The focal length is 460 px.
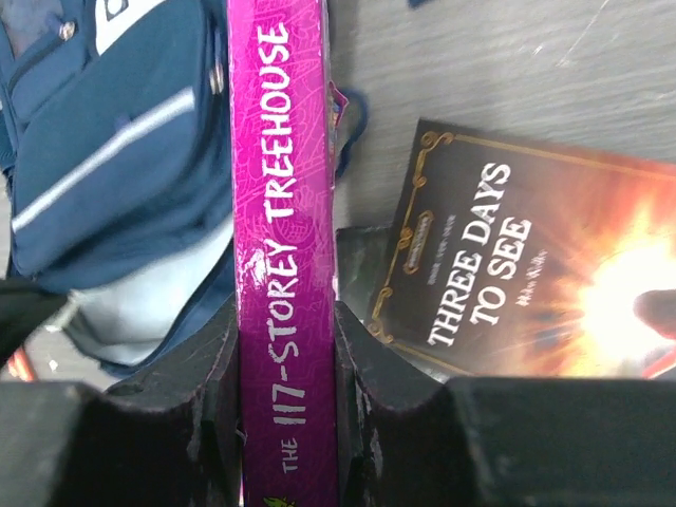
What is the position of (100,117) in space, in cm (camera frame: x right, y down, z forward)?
(-17.3, -9.9, 31.9)

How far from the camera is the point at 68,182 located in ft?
1.100

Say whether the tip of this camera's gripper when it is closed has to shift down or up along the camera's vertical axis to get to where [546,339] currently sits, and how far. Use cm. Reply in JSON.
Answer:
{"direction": "down", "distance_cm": 3.0}

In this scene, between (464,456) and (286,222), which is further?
(286,222)

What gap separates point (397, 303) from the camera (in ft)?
0.961

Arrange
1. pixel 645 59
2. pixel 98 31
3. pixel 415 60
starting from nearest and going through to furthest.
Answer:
pixel 645 59
pixel 415 60
pixel 98 31

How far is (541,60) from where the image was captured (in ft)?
0.949

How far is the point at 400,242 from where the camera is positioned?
0.290 meters

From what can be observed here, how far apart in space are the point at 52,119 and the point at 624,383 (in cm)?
41.6

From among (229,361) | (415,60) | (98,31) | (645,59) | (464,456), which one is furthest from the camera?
(98,31)

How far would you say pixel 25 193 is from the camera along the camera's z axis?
0.366 m

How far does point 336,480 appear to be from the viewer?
0.346ft

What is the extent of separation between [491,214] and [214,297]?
0.600 ft

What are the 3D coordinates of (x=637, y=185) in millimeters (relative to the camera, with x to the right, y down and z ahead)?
(150, -34, 242)

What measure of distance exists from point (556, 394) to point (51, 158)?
0.406 meters

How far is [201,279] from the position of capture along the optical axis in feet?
1.024

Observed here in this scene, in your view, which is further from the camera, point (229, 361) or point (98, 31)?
point (98, 31)

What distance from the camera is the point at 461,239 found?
10.87 inches

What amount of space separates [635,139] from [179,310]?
306 millimetres

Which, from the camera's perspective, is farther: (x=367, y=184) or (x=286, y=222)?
(x=367, y=184)

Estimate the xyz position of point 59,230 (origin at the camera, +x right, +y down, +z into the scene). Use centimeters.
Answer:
(-22.0, -1.8, 34.2)

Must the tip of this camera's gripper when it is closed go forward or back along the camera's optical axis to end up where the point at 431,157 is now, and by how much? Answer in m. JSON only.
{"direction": "forward", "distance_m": 0.130}

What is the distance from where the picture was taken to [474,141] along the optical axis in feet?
0.880

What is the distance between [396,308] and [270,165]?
20.3cm

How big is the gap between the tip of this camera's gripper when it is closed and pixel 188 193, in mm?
184

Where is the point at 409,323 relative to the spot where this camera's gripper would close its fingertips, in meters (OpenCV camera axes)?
(0.060, 0.027, 0.142)

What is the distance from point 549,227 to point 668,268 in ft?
0.185
